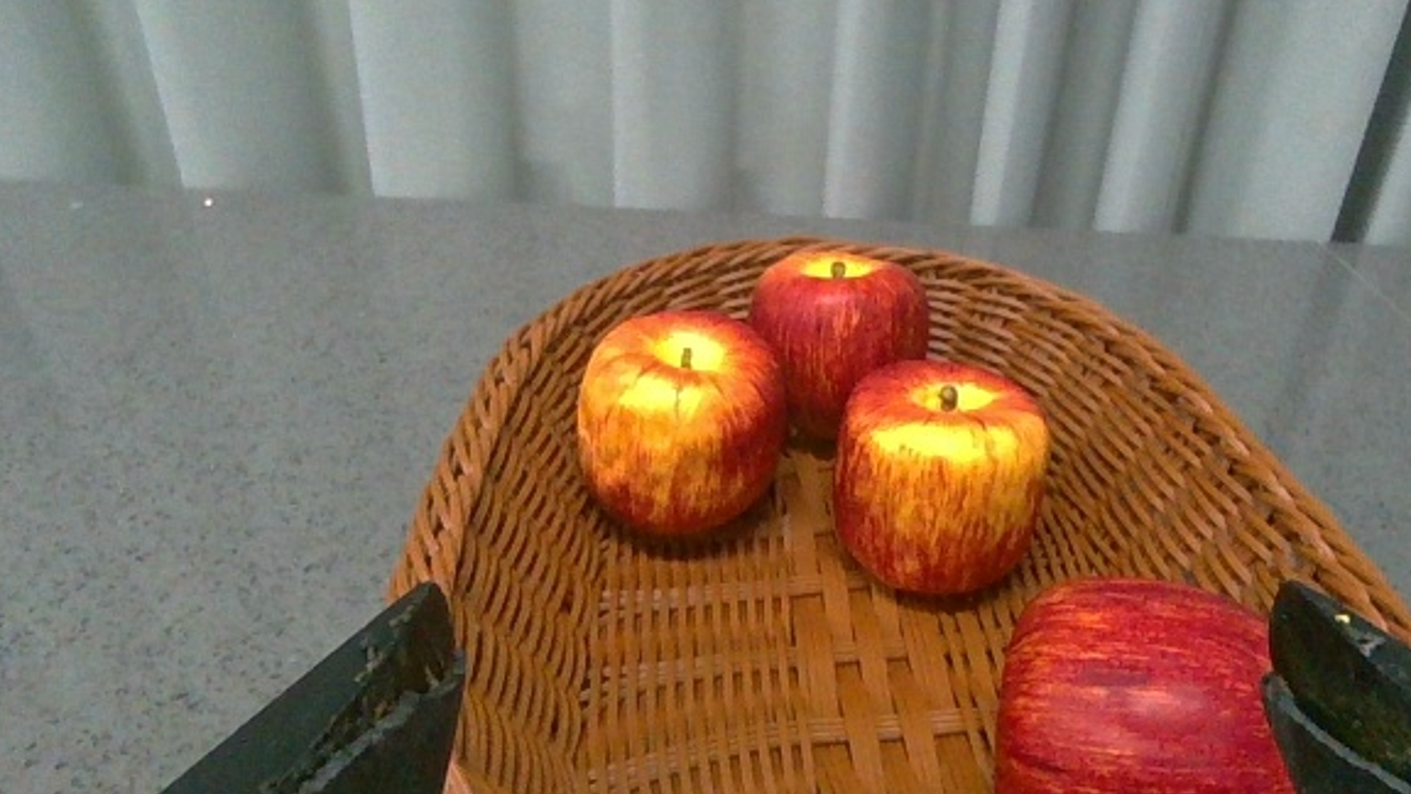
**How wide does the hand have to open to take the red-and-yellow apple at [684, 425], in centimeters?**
around 6.5 centimeters

